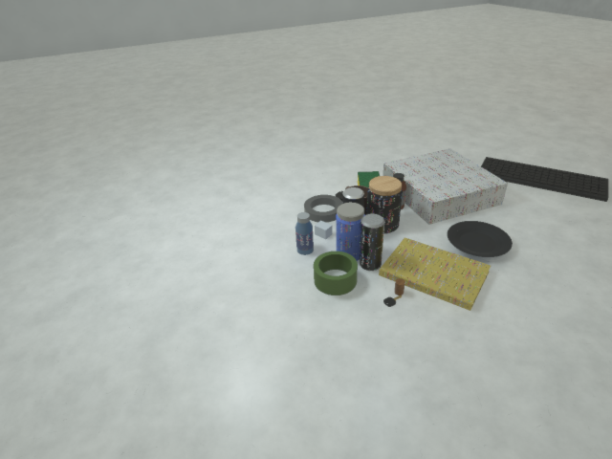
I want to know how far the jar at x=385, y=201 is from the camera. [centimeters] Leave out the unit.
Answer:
103.3
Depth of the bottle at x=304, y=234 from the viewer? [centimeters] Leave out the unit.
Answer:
100.4
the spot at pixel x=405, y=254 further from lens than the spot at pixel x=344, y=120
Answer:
no
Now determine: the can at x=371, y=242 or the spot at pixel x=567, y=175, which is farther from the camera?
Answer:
spot at pixel x=567, y=175
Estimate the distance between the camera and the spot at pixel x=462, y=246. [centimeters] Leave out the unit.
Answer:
103.1
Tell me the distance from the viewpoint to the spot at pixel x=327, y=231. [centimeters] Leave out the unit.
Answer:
108.3
